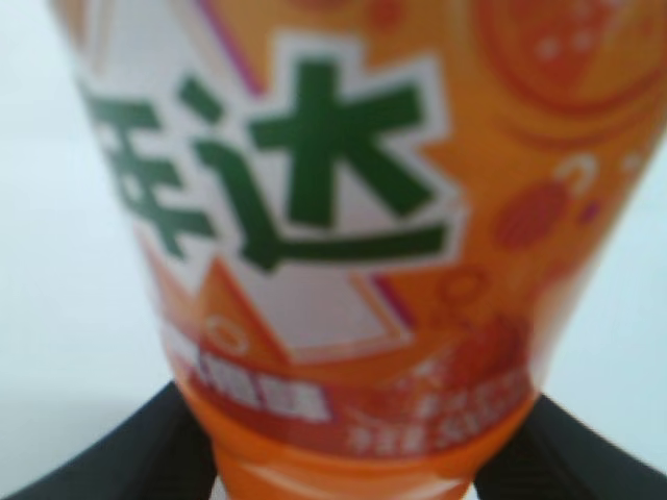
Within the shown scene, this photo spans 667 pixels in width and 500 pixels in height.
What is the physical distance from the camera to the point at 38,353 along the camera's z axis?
0.185 metres

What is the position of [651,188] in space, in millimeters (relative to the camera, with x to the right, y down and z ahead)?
(163, -23, 265)

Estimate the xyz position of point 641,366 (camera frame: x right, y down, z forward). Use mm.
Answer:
(113, 49, 189)

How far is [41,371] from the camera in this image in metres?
0.180

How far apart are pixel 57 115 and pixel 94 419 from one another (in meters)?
0.205

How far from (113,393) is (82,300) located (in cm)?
4.7

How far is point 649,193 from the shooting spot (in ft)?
0.860

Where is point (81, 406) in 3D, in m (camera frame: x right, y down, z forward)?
(-0.083, 0.057, 0.171)

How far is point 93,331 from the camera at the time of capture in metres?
0.193

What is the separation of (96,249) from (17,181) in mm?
70

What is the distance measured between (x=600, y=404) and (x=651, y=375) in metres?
0.026

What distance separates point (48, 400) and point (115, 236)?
0.080 m

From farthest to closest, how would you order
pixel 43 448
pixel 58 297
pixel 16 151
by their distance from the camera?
pixel 16 151 → pixel 58 297 → pixel 43 448

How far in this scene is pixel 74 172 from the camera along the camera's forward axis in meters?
0.264

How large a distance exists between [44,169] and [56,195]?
0.081 feet

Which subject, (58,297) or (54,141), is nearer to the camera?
(58,297)

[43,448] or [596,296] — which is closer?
[43,448]

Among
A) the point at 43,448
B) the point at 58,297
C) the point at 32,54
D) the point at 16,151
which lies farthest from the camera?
the point at 32,54

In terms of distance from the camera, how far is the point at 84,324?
0.642 ft

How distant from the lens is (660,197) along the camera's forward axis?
26.1 centimetres

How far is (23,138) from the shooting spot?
28.4 cm

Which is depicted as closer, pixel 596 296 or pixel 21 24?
pixel 596 296

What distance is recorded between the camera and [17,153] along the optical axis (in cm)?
27.3
